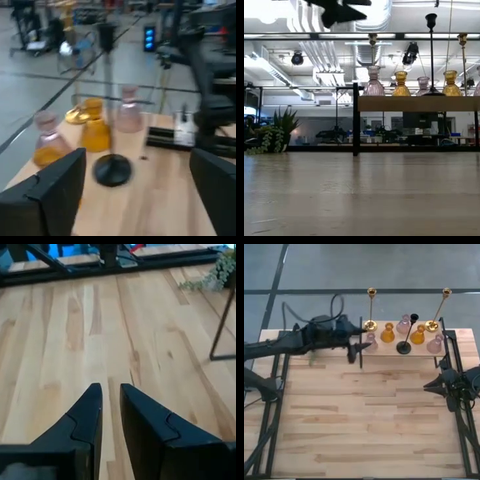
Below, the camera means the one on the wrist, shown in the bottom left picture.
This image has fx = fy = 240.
- the small green plant @ (232, 259) z distance from camera (mm): 594
- camera proximity the spot at pixel (24, 286) vs the spot at pixel (161, 348): spot at pixel (161, 348)
- camera-to-spot at pixel (107, 456) distance (mm): 345
- depth reading for the spot at pixel (43, 276) (mm): 722
- range to the spot at pixel (23, 289) (mm): 701
- measured distance the spot at pixel (60, 277) to the small green plant @ (232, 259) (mm): 477
